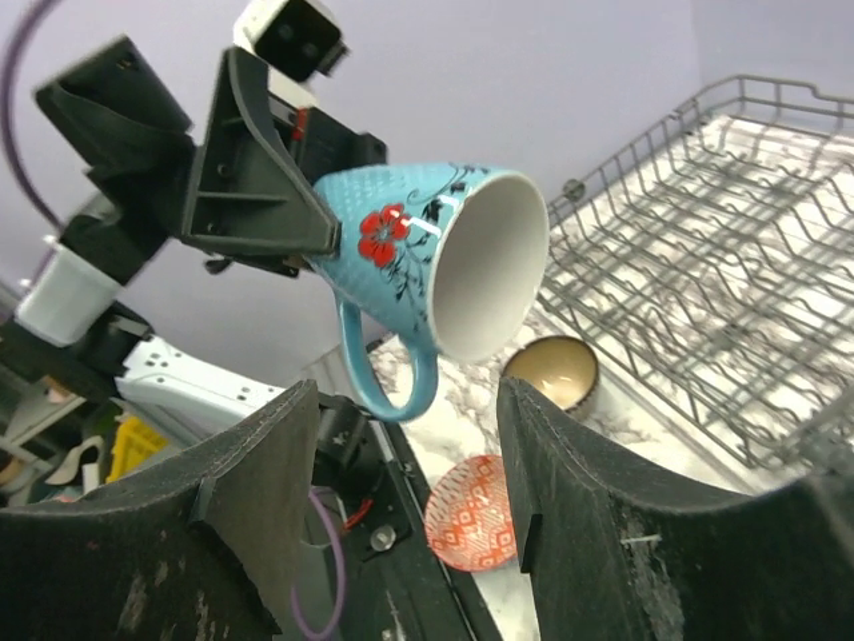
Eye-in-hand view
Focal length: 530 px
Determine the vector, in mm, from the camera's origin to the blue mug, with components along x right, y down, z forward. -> (-1, -33, 192)
